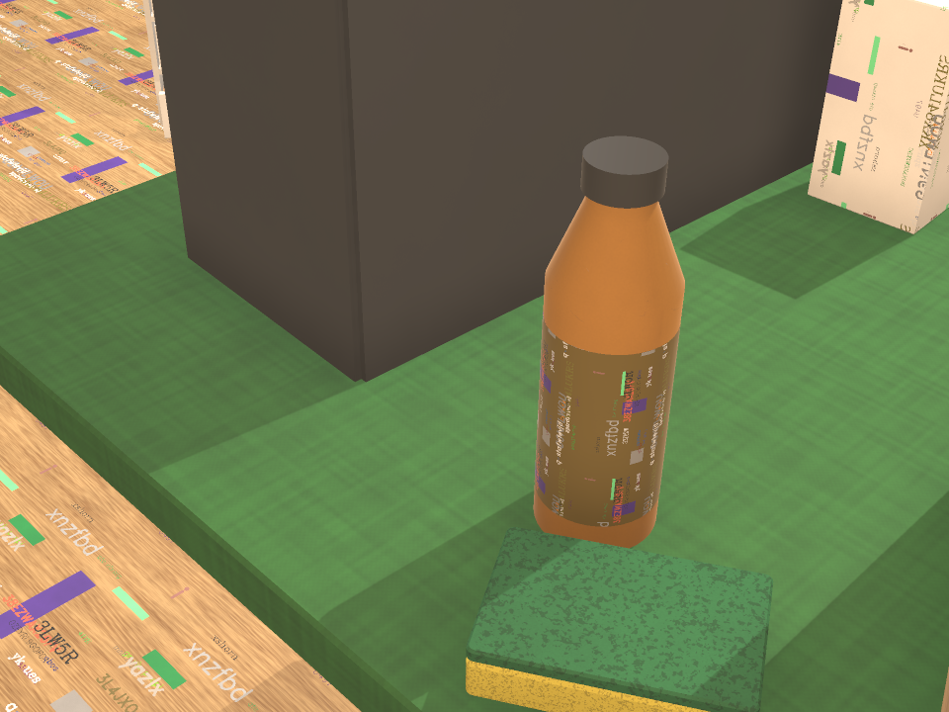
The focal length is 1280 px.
Between the sponge at pixel x=617, y=630 and pixel x=792, y=130, the nearer to the camera turns out to be the sponge at pixel x=617, y=630.
In camera coordinates, the bottle at pixel x=609, y=351 has a depth of 466 millimetres.
When pixel x=800, y=592 and pixel x=128, y=636 are compared by camera distance, the farther is pixel x=128, y=636.
Seen from the camera, pixel x=643, y=364 lies at a depth of 471 millimetres.
When pixel x=924, y=6 and pixel x=777, y=681 are compared by distance to the camera, the closer is pixel x=777, y=681.
Pixel x=571, y=390 lies at roughly 482 millimetres from the camera.
Measured point to point, the sponge at pixel x=617, y=630 and the bottle at pixel x=609, y=351 are 100 millimetres apart.
